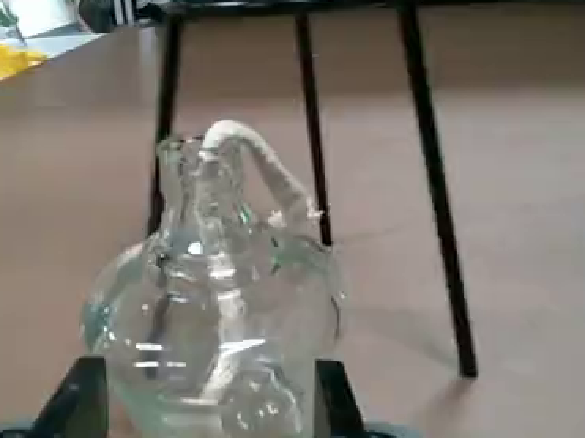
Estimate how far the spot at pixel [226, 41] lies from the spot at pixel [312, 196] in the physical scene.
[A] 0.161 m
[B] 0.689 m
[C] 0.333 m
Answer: [B]
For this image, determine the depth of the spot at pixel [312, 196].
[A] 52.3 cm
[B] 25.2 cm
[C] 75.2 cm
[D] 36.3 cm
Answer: [D]
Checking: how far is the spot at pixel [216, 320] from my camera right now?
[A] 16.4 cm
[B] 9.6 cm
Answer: [A]
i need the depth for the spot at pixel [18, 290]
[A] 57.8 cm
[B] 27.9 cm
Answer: [B]
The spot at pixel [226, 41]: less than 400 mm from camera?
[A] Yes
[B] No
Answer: [B]
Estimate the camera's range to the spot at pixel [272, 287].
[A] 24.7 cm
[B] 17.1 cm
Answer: [B]
